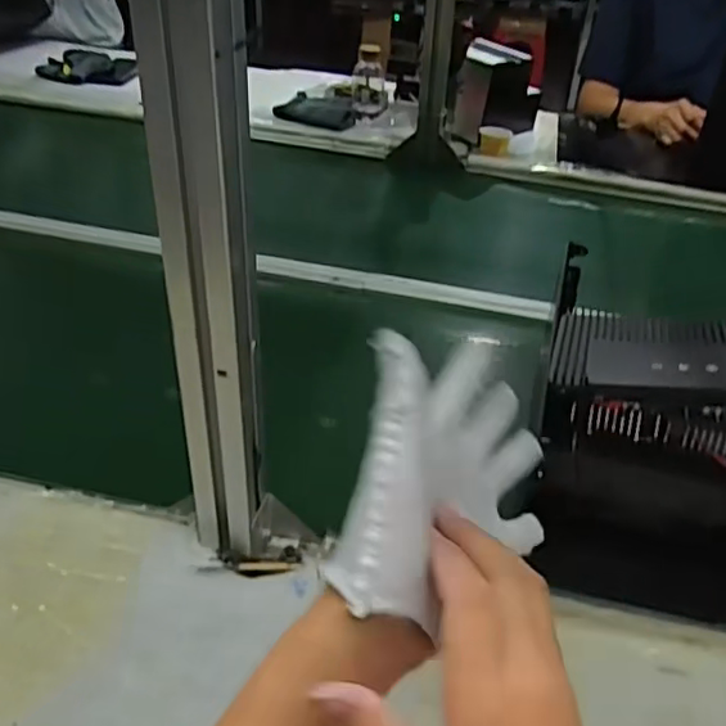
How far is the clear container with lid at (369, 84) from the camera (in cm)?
135.7
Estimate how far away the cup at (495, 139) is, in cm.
128.3
